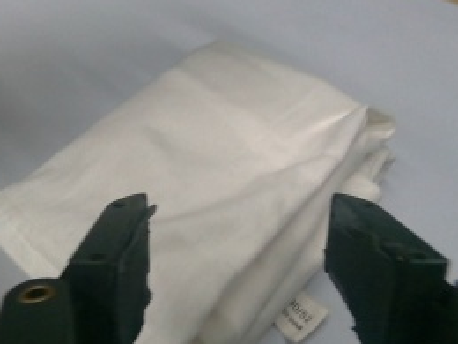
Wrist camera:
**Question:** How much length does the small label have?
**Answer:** I'd guess 21 mm.

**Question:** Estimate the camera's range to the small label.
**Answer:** Roughly 165 mm.

